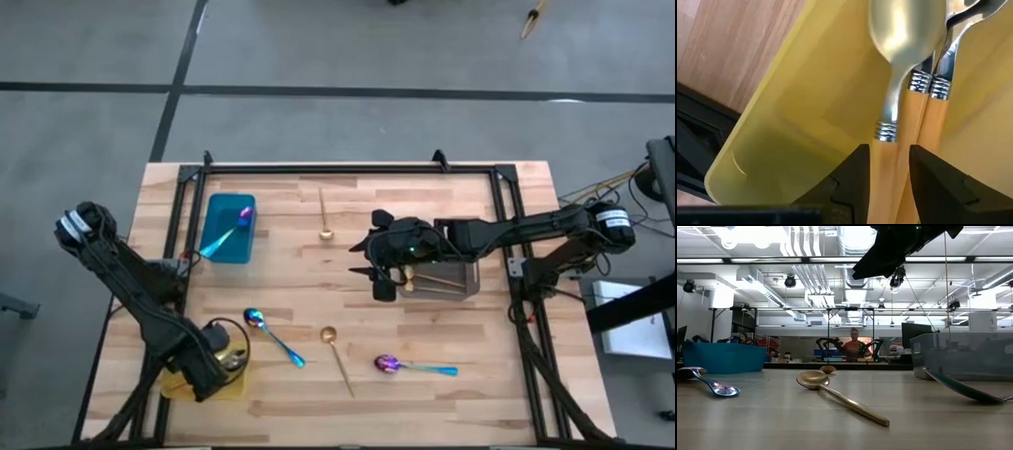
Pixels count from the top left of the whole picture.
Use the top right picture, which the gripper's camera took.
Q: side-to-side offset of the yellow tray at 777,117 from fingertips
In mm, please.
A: Best guess: 70 millimetres left.
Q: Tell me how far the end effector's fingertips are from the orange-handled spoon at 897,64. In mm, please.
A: About 40 millimetres from the orange-handled spoon at 897,64.
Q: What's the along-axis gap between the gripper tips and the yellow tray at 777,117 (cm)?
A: 5.2 centimetres in the pointing direction.
